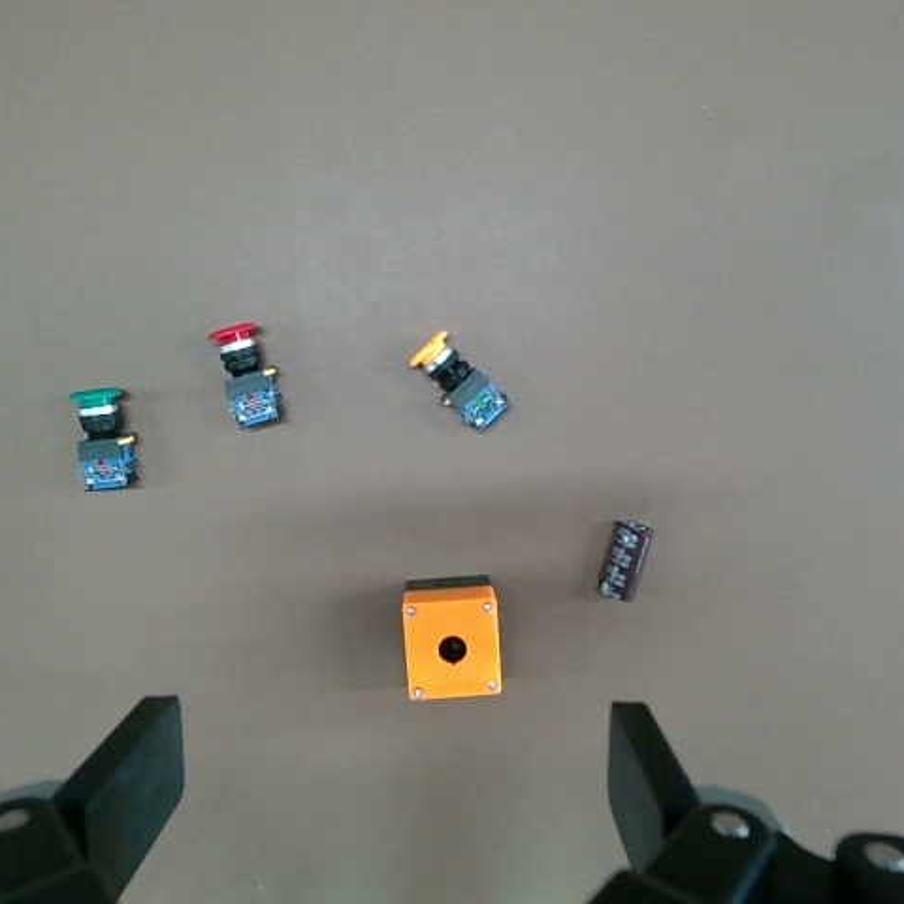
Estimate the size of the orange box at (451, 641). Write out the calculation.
Actual size: about 9.1 cm
Opposite edges: (448, 579), (455, 696)
Apparent size = sqrt((455 - 448)^2 + (696 - 579)^2) = 117 px
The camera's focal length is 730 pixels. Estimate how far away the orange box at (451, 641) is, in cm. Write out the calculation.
Depth = focal length * actual size / apparent size = 730 * 9.1 / 117 = 56.8 cm
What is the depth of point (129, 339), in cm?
58.1
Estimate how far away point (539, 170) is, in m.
0.572
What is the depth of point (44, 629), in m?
0.611
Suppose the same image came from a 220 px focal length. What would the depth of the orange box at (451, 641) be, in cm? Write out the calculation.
Depth = focal length * actual size / apparent size = 220 * 9.1 / 117 = 17.1 cm
